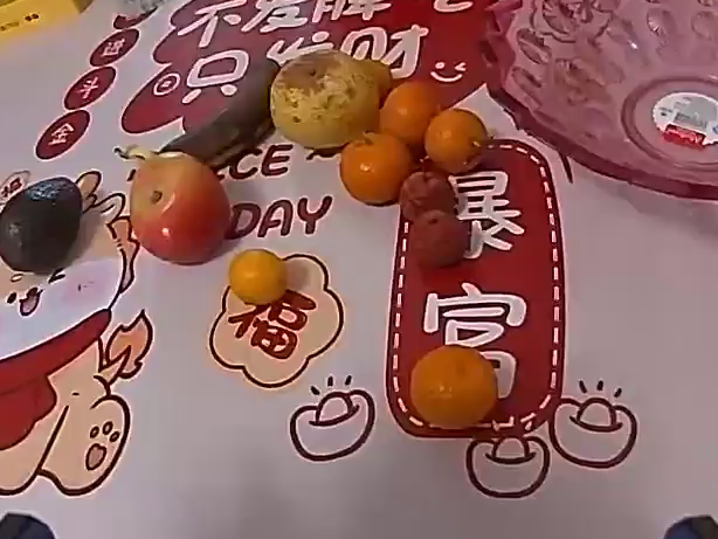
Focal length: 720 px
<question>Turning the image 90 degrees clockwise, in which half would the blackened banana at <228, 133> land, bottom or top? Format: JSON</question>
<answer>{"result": "top"}</answer>
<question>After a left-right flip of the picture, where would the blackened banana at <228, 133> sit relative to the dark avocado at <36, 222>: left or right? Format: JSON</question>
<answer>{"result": "left"}</answer>
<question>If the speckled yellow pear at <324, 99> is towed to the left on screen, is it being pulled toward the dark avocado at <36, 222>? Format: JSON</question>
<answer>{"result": "yes"}</answer>
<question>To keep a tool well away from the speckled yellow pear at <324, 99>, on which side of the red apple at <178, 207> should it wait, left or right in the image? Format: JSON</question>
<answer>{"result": "left"}</answer>
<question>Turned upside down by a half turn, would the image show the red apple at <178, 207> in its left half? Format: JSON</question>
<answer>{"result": "no"}</answer>
